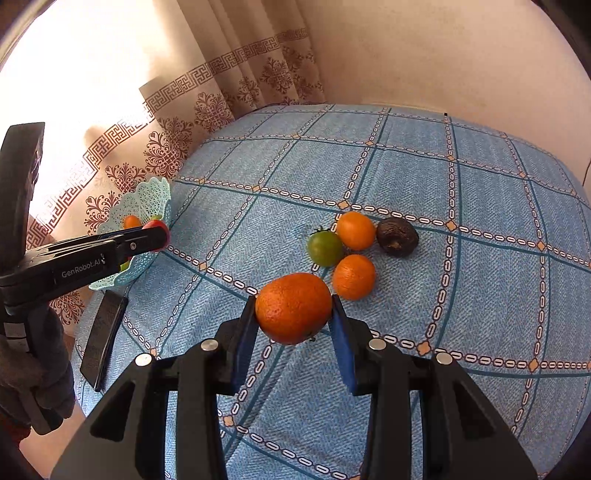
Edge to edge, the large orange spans 3.6 cm.
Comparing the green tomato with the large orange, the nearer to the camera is the large orange.
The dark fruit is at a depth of 18.5 cm.
